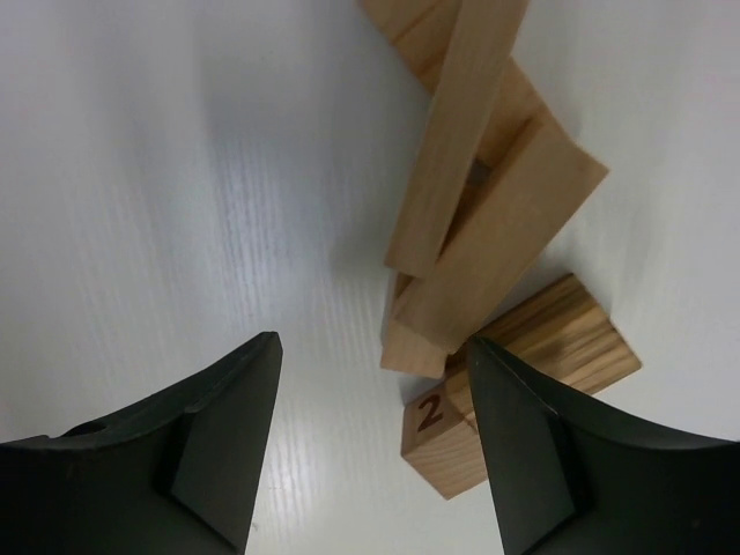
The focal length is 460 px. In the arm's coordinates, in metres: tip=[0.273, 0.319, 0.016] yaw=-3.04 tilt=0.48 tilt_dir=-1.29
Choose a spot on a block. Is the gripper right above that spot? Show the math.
Block: pixel (546, 176)
Where the gripper would land: (378, 306)
Gap right in the picture ≈ 0.051 m
Gap up in the picture ≈ 0.056 m
Picture right, in the arm's axes = (cos(yaw), sin(yaw)) = (cos(-3.04), sin(-3.04)) = (-0.995, -0.101)
Picture up, in the arm's axes = (-sin(yaw), cos(yaw)) = (0.101, -0.995)
Move = gap right × picture right + gap up × picture up = 0.051 × (-0.995, -0.101) + 0.056 × (0.101, -0.995) = (-0.045, -0.061) m
Target = tip + move = (0.273, 0.319) + (-0.045, -0.061) = (0.228, 0.258) m
Length of the move = √((-0.045)² + (-0.061)²) = 0.076 m
Lined up (within 0.02 m)? 0.076 ≥ 0.02, so no
